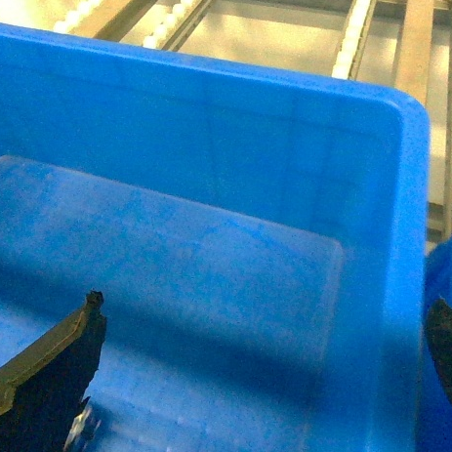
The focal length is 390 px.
Query: With a tolerance of 40 mm, is the gripper pointed at the blue box seen at [309, 161]?
Result: no
Query: how far in front of the tool tip is the blue box seen at [309, 161], along the approach
Result: 198 mm
